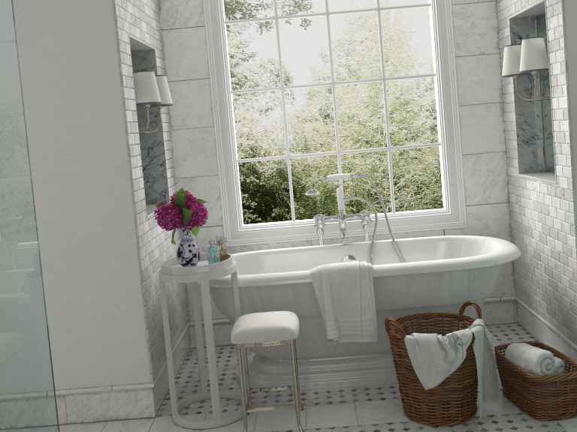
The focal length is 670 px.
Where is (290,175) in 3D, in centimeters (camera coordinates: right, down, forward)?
(1, -31, 503)

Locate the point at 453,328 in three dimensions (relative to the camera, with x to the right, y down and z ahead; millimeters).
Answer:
(947, 642, 3869)

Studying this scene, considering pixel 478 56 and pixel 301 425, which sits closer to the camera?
pixel 301 425

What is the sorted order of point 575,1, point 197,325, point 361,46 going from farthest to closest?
point 361,46 → point 197,325 → point 575,1

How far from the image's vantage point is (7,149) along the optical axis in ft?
7.91

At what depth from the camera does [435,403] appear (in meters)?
3.55

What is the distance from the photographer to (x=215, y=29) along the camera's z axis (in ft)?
15.9

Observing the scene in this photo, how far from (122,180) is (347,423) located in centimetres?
184

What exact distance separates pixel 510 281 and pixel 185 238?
260 centimetres

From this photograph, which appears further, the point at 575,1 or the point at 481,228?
the point at 481,228

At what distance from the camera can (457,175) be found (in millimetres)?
4965

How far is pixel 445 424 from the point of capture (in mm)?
3561

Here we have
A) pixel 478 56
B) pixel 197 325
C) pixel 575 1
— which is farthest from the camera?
pixel 478 56

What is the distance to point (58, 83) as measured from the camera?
375 centimetres

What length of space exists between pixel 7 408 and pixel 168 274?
150 centimetres

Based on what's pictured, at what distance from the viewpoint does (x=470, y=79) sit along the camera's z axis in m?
4.87

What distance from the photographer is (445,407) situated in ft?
11.6

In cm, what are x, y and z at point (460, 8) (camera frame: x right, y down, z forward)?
(127, -153, 480)

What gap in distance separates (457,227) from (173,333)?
2212mm

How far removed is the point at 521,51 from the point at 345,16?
5.78 m

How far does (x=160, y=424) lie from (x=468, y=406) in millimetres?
1717

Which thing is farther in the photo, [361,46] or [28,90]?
[361,46]

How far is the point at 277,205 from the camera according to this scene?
10169mm
